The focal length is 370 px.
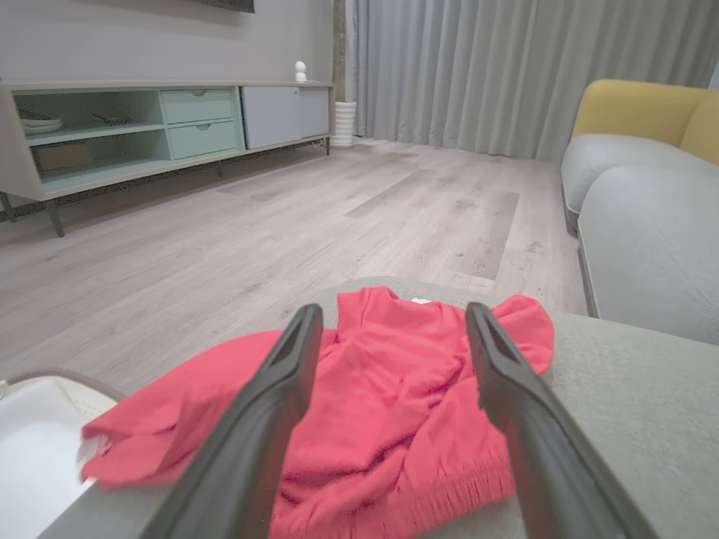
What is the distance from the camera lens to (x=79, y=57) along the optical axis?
5.105ft

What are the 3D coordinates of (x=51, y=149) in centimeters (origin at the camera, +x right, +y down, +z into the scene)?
(-114.4, -44.7, 143.4)

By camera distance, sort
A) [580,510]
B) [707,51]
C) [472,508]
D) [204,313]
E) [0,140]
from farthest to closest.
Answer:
[707,51] → [0,140] → [204,313] → [472,508] → [580,510]

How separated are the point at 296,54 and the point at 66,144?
5.992ft

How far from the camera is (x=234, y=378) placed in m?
0.21

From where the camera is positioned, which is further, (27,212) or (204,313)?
(27,212)

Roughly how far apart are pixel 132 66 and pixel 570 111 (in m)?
3.15

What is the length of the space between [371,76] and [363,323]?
390.5 centimetres

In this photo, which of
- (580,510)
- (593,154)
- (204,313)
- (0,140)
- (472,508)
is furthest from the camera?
(593,154)

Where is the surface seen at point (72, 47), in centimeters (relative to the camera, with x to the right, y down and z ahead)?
(-114.2, -88.5, 153.0)

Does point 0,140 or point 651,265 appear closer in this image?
point 651,265

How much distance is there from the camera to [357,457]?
7.09 inches

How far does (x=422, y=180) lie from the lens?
234.0 centimetres

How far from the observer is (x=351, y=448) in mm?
186

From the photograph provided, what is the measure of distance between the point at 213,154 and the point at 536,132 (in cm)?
273.0

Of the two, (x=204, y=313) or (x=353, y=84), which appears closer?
(x=204, y=313)

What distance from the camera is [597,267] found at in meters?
0.92

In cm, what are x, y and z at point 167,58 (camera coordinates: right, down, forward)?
(-94.7, -104.7, 190.3)

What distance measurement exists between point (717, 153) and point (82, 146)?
2824mm

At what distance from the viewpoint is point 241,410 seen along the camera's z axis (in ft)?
0.23

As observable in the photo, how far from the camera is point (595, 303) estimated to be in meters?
0.86

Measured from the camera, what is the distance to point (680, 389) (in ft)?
0.78

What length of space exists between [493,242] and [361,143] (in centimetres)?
251.0
